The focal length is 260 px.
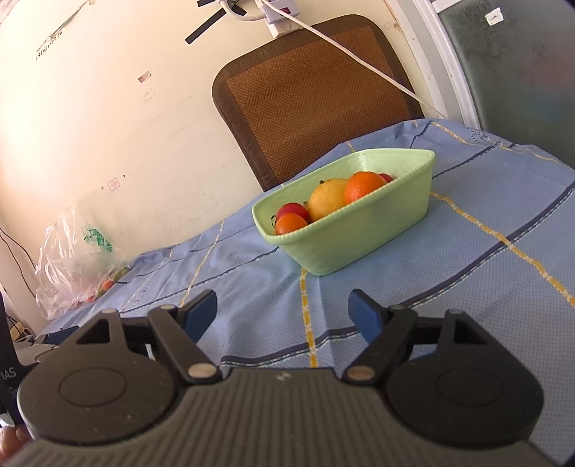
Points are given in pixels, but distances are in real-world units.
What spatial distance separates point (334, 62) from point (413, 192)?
384 millimetres

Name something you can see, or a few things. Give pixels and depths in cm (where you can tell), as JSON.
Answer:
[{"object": "pale green basket", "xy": [363, 239], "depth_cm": 20.9}, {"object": "small orange fruit", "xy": [289, 222], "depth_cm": 21.8}, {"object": "yellow-orange fruit", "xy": [327, 199], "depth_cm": 23.0}, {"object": "white cable", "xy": [368, 66]}]

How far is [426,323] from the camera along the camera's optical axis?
80mm

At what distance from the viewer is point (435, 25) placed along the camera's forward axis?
32.1cm

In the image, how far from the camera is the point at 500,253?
13.8cm

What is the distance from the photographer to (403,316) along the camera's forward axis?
0.08 m

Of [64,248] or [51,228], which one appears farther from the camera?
[64,248]

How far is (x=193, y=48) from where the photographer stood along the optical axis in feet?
1.47

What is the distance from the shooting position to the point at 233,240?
0.43 metres

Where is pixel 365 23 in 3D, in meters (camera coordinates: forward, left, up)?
(0.412, -0.174, 0.427)

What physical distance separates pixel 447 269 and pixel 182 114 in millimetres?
542

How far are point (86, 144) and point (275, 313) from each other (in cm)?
62.9

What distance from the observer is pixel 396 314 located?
0.276 ft

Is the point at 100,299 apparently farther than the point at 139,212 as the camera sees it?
No

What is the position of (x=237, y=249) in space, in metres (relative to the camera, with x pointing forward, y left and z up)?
(0.385, 0.063, -0.027)

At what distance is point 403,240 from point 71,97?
2.503ft

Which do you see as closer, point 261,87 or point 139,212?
point 261,87

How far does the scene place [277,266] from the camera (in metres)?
0.28
